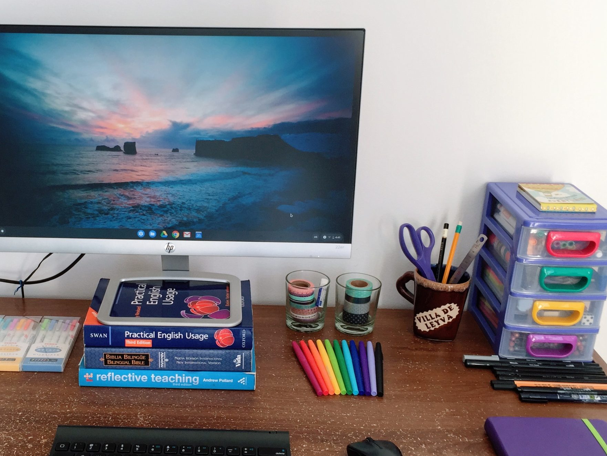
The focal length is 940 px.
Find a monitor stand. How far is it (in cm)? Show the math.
Position in the image: (173, 274)
Opposite edges: (102, 299), (249, 300)
Size in the image = √((249 - 102)² + (300 - 299)²) = 147 px
Physical size ≈ 21.0 cm
Depth = focal length · physical size / size in the image = 940 · 21.0 / 147 = 134.3 cm
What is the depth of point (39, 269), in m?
1.520
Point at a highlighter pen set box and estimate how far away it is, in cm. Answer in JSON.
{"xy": [12, 343], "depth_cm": 134.9}
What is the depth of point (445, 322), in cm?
135.5
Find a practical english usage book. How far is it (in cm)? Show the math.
Position in the image: (171, 307)
Opposite edges: (86, 316), (251, 316)
Size in the image = 251 - 86 = 165 px
Physical size ≈ 22.7 cm
Depth = focal length · physical size / size in the image = 940 · 22.7 / 165 = 129.3 cm
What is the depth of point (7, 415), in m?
1.207
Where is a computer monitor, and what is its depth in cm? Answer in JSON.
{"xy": [171, 139], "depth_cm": 128.4}
